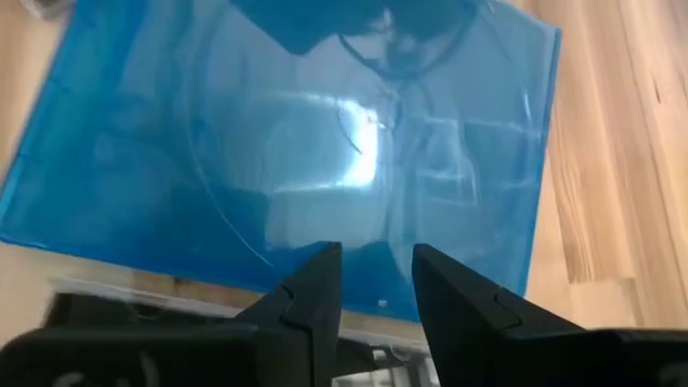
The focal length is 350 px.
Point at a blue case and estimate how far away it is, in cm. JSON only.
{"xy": [254, 129], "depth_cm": 12.3}
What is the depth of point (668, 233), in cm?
18.6
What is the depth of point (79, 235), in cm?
10.2
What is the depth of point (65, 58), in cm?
11.0
